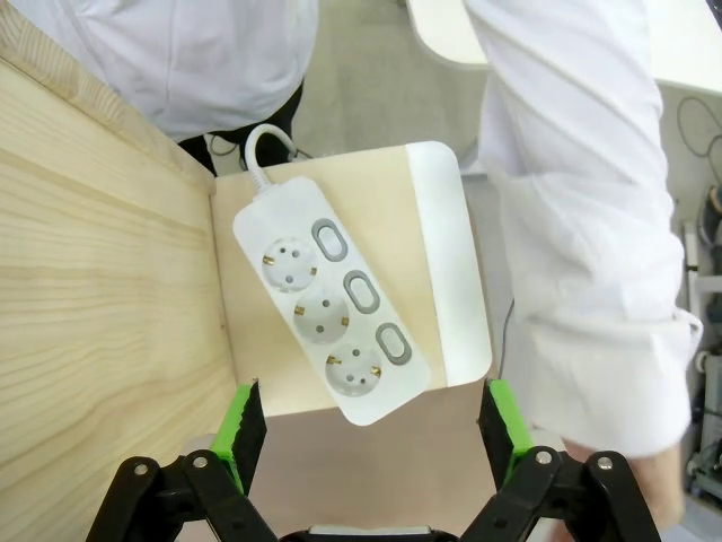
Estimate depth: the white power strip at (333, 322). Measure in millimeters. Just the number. 282
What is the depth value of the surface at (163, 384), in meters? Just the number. 0.189
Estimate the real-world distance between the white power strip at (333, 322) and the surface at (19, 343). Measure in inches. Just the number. 8.2
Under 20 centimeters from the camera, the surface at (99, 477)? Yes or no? Yes
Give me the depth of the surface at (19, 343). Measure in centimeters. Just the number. 9.1
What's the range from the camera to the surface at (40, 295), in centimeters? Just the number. 10.5
